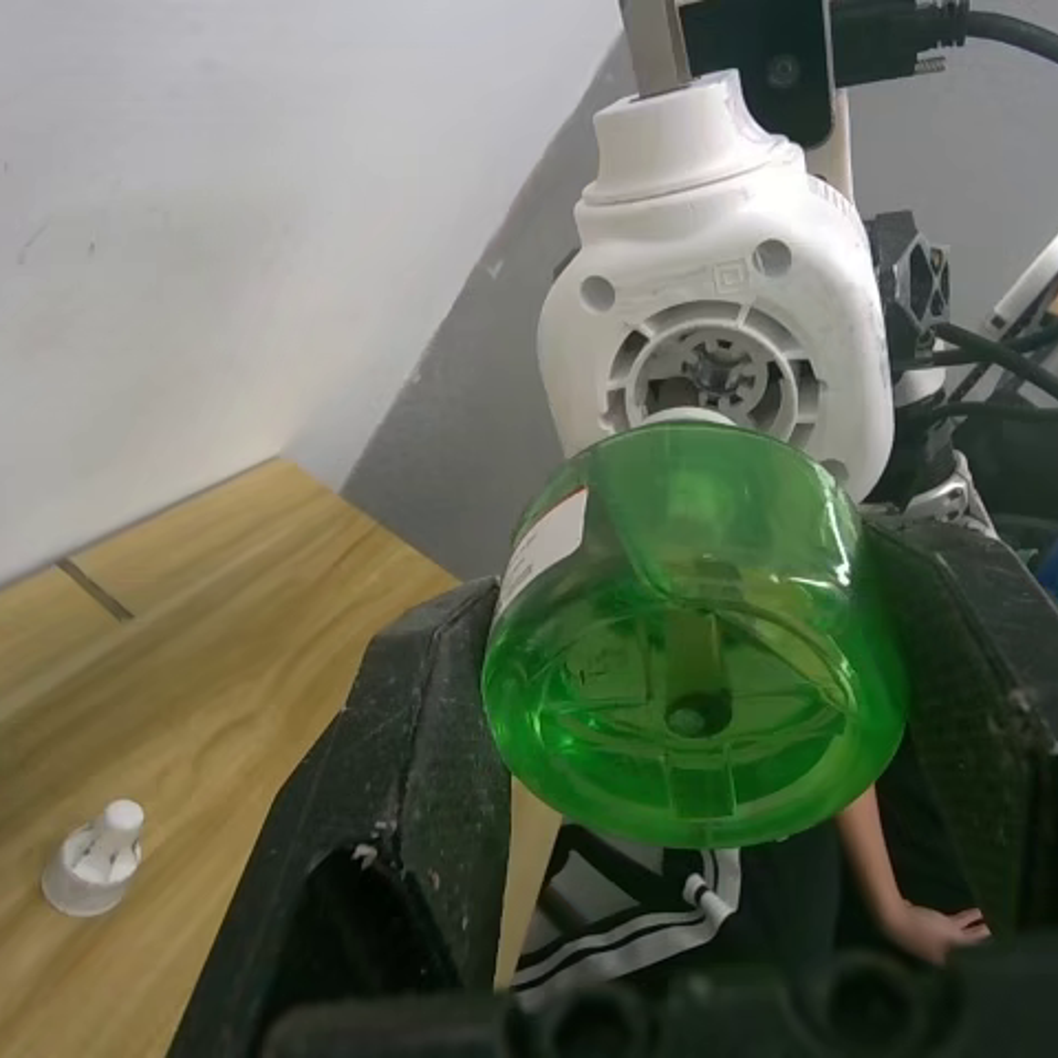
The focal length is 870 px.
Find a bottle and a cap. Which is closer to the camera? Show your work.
Bottle: pixel (684, 662), depth ≈ 8.6 cm
Cap: pixel (91, 854), depth ≈ 27.8 cm
Depths: 8.6 < 27.8
Answer: bottle
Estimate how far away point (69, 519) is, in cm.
42.1
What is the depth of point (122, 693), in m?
0.35
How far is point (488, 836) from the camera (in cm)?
8.0
